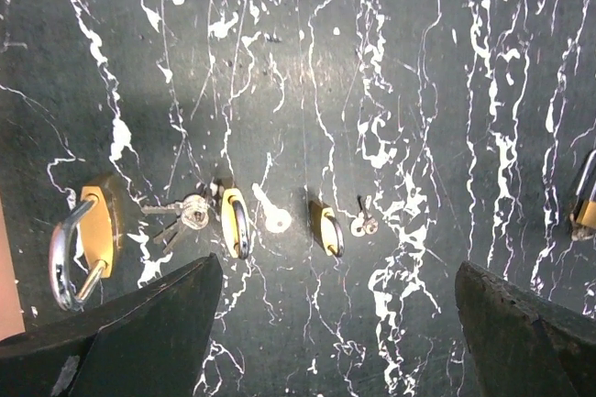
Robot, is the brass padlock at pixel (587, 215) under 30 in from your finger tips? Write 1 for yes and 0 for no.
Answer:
1
